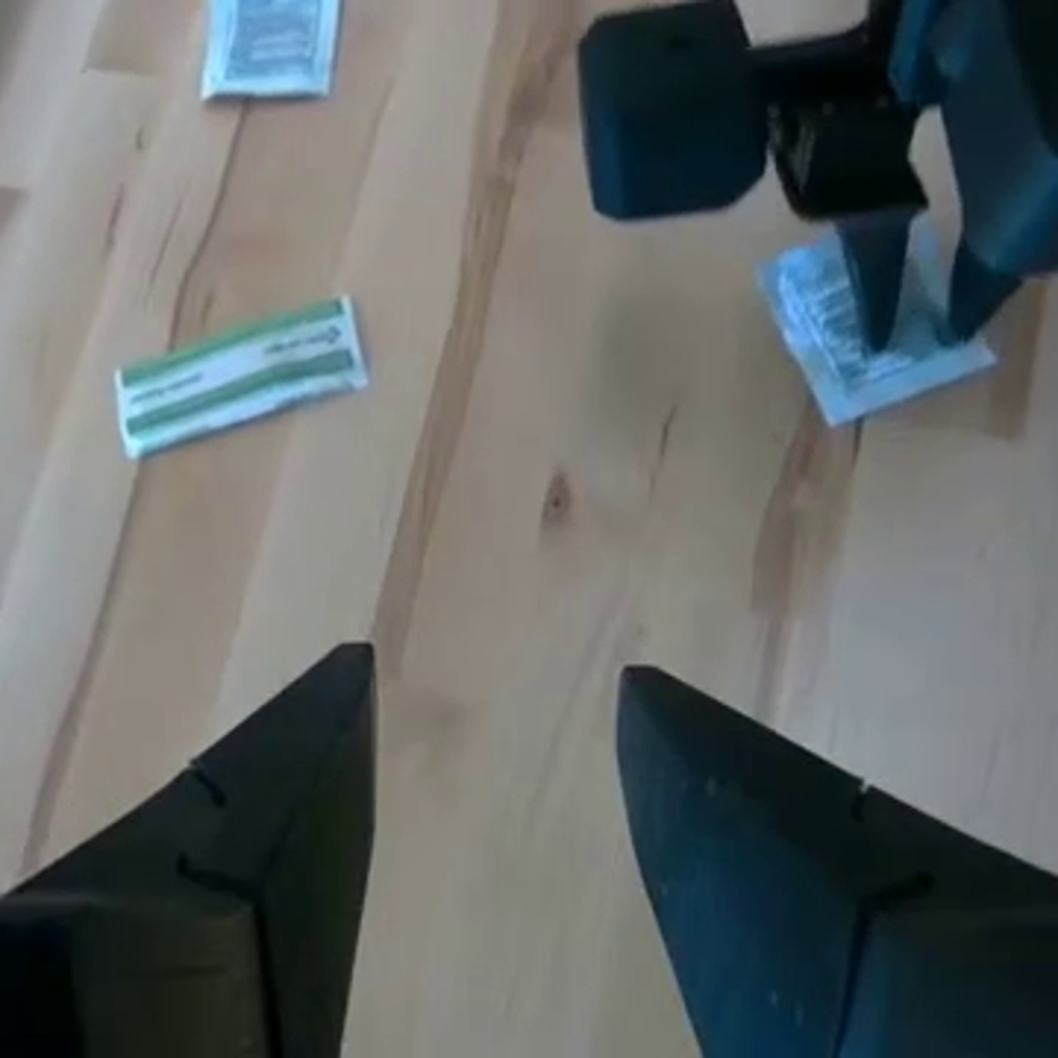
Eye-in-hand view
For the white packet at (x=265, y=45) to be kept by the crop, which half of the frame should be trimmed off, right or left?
right
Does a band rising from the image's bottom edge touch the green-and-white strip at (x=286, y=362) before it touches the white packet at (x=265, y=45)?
yes
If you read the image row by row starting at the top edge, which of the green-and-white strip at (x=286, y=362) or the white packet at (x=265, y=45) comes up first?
the white packet
